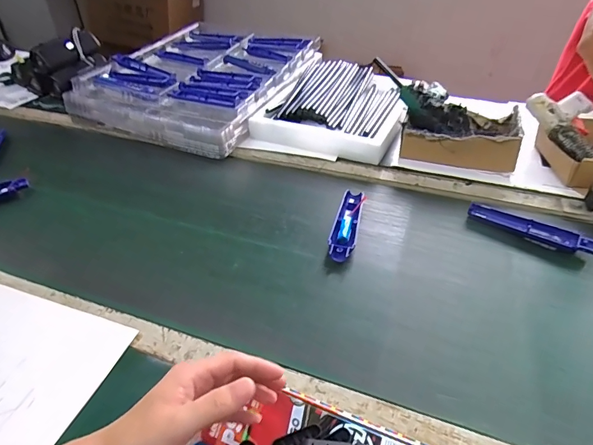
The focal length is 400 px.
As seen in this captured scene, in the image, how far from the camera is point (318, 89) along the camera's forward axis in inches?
38.08

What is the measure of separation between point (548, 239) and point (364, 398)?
1.292 feet

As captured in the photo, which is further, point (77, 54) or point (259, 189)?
point (77, 54)

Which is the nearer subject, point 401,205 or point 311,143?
point 401,205

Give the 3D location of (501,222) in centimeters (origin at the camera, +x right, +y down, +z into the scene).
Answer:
(32.1, 0.0, 62.8)

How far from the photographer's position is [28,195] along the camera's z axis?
2.394ft

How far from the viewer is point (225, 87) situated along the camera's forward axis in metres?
0.939

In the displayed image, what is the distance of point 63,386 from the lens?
0.425 m

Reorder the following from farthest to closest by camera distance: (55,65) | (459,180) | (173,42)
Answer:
(173,42)
(55,65)
(459,180)

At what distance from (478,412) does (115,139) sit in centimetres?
88.1

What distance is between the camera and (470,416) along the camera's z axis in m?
0.412

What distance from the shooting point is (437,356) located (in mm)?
464

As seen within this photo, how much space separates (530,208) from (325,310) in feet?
1.351

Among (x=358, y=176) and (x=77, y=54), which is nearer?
(x=358, y=176)

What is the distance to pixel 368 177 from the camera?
74.5 centimetres

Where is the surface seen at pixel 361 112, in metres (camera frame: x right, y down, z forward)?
(0.146, -0.251, 0.899)

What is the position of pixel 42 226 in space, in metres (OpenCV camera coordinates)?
(-0.413, 0.006, 0.641)

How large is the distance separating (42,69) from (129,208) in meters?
0.566

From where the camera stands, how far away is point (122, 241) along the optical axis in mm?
773

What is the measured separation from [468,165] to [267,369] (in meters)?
0.573

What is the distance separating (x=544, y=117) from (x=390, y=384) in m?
0.602

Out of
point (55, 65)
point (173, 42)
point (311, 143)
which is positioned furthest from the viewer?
point (173, 42)

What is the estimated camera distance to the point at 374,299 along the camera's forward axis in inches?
20.64
